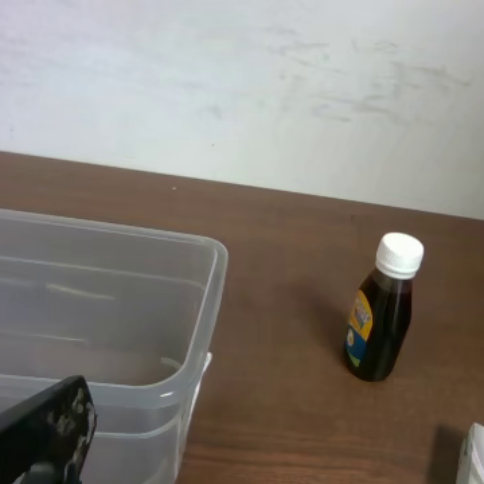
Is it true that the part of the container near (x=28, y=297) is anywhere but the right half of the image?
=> yes
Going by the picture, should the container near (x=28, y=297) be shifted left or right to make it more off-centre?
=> left
